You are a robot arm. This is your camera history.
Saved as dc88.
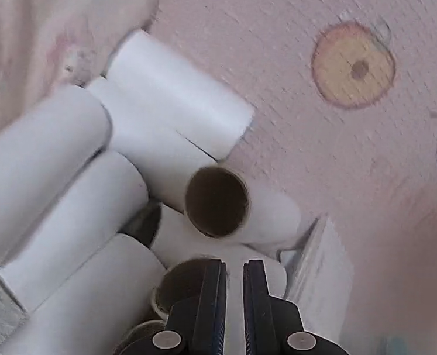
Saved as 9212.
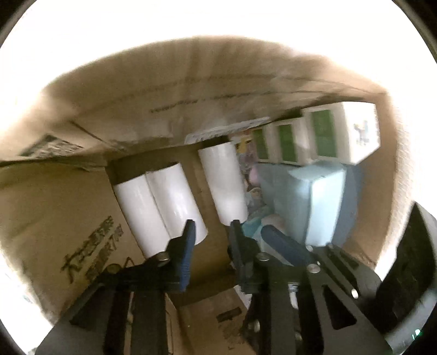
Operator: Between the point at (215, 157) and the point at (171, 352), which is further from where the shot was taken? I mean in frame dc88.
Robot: point at (215, 157)
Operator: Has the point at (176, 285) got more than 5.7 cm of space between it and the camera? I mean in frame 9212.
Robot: yes
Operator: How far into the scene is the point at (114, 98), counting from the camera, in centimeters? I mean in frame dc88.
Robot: 18.9
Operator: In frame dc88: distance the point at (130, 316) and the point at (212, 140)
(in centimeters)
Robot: 10.3
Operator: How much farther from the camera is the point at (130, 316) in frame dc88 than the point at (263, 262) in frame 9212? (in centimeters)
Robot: 7.6
